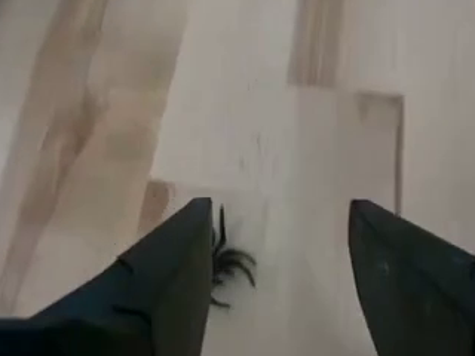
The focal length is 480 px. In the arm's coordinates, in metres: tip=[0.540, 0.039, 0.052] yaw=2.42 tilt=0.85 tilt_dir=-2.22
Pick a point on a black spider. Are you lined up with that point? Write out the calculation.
Black spider: pixel (232, 260)
Where the gripper would land if lowered straight down: (283, 270)
Error right in the picture ≈ -0.017 m
Error up in the picture ≈ 0.004 m
Picture right, in the arm's axes = (cos(yaw), sin(yaw)) = (cos(2.42), sin(2.42)) = (-0.751, 0.661)
Picture up, in the arm's axes = (-sin(yaw), cos(yaw)) = (-0.661, -0.751)
Move = error right × picture right + error up × picture up = -0.017 × (-0.751, 0.661) + 0.004 × (-0.661, -0.751) = (0.010, -0.014) m
New position = tip + move = (0.540, 0.039) + (0.010, -0.014) = (0.550, 0.025) m
Length of the move = √(0.010² + (-0.014)²) = 0.017 m
Lined up (within 0.02 m)? 0.017 < 0.02, so yes
